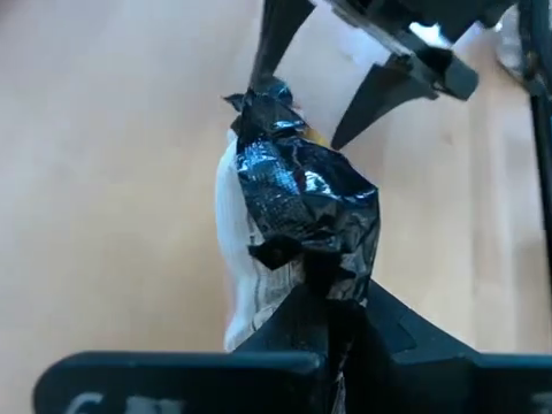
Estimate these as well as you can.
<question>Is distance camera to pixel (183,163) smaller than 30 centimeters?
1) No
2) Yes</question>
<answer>2) Yes</answer>
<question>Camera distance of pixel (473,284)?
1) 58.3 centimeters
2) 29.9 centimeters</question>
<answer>2) 29.9 centimeters</answer>
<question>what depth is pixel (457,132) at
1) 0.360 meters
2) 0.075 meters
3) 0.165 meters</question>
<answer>1) 0.360 meters</answer>
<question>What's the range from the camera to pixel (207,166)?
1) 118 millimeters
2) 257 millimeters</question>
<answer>2) 257 millimeters</answer>
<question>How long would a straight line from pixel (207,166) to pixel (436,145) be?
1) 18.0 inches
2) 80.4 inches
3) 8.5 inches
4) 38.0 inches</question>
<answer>3) 8.5 inches</answer>
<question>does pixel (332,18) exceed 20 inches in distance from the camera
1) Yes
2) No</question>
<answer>2) No</answer>
